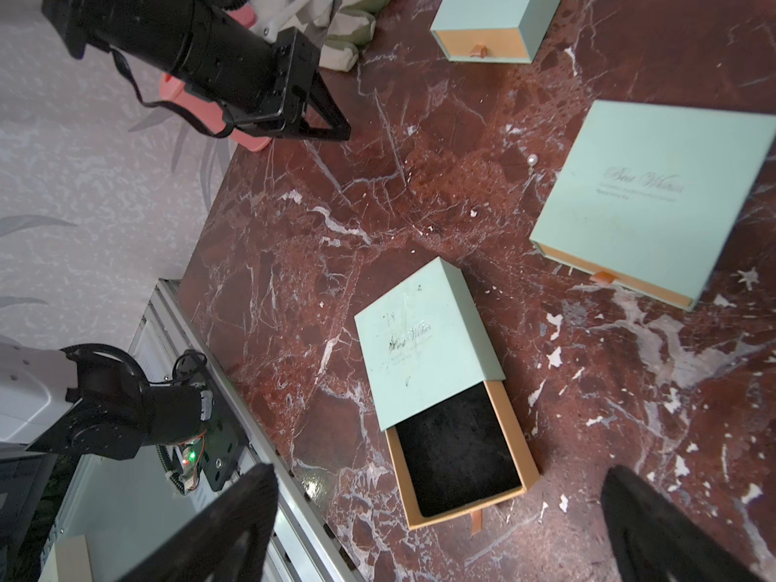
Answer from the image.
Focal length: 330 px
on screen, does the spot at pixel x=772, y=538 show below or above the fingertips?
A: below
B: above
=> A
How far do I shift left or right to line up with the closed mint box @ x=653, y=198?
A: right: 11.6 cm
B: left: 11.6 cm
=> A
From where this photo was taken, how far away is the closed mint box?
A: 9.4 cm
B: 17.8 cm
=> B
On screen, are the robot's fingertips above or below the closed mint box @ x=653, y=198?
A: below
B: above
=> A
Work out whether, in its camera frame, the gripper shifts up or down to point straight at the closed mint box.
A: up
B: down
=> A
